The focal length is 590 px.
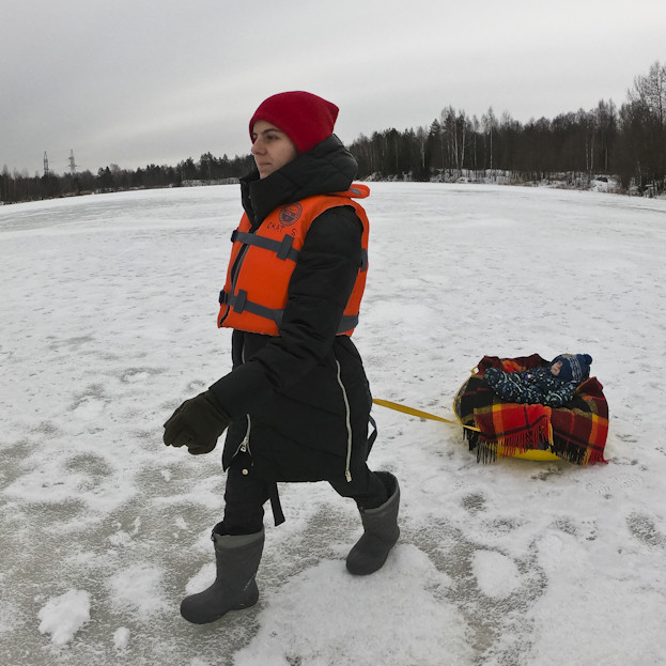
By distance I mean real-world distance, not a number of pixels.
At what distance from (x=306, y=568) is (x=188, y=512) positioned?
0.75 m

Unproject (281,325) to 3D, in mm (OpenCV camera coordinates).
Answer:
(-162, -25, 1860)

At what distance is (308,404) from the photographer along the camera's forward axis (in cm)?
208

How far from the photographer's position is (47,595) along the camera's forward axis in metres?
2.42

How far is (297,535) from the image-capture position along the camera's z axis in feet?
9.10

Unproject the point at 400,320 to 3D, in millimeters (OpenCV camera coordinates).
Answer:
(694, -134, 6008)

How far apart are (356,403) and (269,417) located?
0.32 meters

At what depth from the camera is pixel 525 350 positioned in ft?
16.6

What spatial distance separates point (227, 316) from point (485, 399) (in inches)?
76.6

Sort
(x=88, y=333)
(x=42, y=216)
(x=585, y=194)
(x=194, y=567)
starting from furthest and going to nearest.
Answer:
(x=585, y=194) → (x=42, y=216) → (x=88, y=333) → (x=194, y=567)

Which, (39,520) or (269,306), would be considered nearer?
(269,306)

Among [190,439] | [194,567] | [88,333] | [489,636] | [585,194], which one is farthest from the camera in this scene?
[585,194]

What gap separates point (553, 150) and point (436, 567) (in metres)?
76.2

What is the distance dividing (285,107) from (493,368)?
232 centimetres

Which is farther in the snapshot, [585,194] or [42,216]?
[585,194]

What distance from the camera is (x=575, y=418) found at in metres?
3.21

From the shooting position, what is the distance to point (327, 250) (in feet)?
6.13

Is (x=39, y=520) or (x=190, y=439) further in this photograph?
(x=39, y=520)

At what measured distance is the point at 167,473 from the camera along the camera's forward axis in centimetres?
333

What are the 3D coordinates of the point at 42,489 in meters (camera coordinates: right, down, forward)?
(-1.56, 0.84, 3.21)

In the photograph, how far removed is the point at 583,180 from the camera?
58892 mm

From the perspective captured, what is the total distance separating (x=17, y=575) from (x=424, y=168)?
69633 millimetres

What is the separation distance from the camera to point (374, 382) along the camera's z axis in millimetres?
4524
